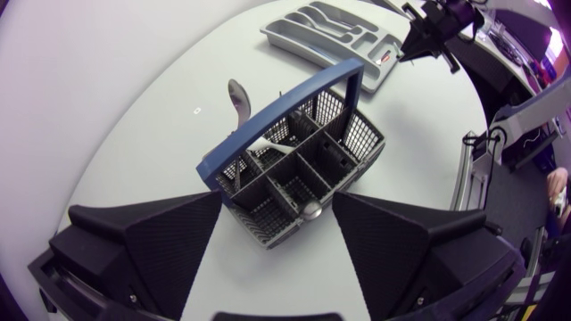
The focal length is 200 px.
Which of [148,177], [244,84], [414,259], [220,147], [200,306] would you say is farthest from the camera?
[244,84]

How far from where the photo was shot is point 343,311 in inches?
9.61

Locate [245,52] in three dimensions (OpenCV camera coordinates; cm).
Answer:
(-9.3, -27.9, 55.4)

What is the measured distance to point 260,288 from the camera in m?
0.281

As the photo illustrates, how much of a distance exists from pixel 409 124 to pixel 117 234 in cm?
49.6

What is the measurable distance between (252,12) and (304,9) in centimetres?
23.2

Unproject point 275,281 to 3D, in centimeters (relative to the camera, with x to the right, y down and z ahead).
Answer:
(-0.3, 22.9, 28.5)

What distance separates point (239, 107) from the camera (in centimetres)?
25.9

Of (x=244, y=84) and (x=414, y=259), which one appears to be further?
(x=244, y=84)

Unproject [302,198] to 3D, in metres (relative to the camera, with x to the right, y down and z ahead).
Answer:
(0.043, 0.091, 0.339)

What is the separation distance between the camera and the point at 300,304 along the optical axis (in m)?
0.261

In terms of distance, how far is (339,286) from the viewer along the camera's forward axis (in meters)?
0.268

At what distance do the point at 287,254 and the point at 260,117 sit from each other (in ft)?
0.823

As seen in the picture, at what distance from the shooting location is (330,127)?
285 mm

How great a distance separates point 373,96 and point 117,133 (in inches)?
28.55

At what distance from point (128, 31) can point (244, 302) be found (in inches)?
28.43

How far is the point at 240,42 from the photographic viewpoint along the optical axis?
22.96 inches

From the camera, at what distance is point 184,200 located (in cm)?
7.4

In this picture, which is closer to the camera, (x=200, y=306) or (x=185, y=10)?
(x=200, y=306)

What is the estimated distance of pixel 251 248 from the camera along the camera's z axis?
1.037ft

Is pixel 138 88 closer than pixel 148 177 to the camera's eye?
No

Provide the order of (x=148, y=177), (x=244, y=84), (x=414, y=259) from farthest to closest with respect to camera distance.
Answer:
(x=244, y=84) > (x=148, y=177) > (x=414, y=259)

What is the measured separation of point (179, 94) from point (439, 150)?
677 millimetres
